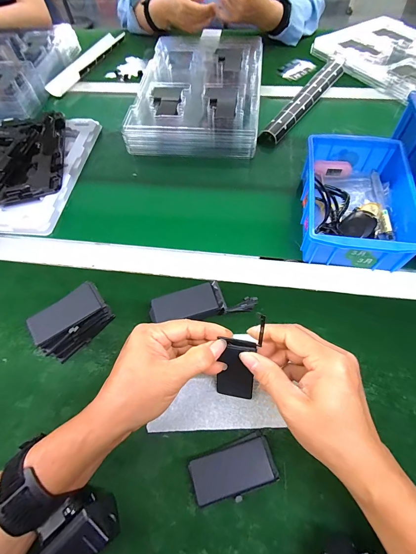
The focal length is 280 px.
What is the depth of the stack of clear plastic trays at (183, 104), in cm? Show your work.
Edge pixels: (123, 120), (259, 119)
Physical size ≈ 27.4 cm
Size in pixels = √((259 − 123)² + (120 − 119)²) = 136 px
Distance from the camera = focal length × physical size ÷ size in pixels = 280 × 27.4 ÷ 136 = 56.4 cm
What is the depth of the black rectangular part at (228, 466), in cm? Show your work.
Edge pixels: (192, 486), (271, 454)
Physical size ≈ 7.9 cm
Size in pixels = √((271 − 192)² + (486 − 454)²) = 85 px
Distance from the camera = focal length × physical size ÷ size in pixels = 280 × 7.9 ÷ 85 = 26.0 cm
